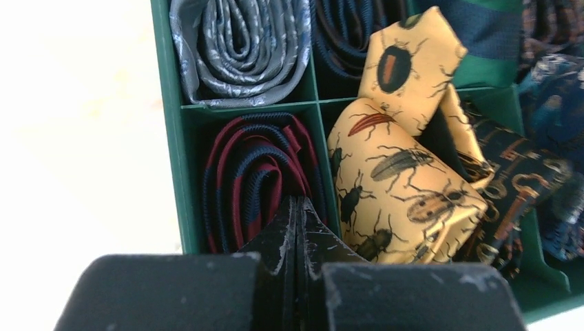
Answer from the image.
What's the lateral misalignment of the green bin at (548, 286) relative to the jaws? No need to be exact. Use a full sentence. Compared with the fingertips, the green bin at (548, 286) sits off to the side by 14 centimetres right.
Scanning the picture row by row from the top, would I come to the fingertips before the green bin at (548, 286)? Yes.
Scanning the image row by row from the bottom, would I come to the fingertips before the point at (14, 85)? Yes.
